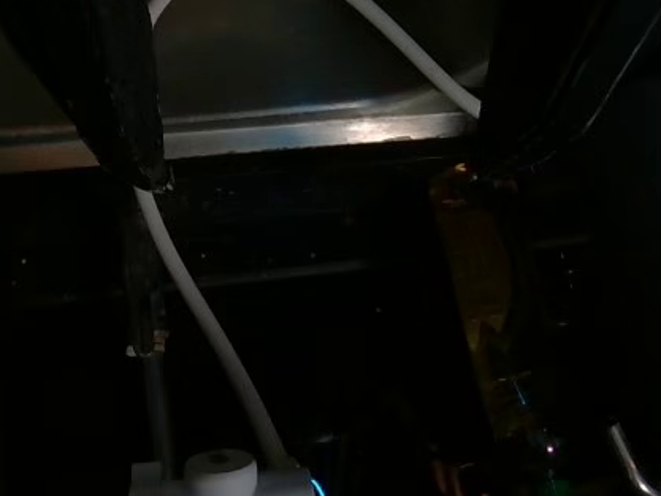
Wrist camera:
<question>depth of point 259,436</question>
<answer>34.0 cm.</answer>
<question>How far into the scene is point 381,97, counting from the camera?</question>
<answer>45.3 cm.</answer>
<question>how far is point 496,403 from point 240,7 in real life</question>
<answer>35.0 cm.</answer>
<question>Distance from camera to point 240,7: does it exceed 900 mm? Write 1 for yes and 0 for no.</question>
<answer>0</answer>
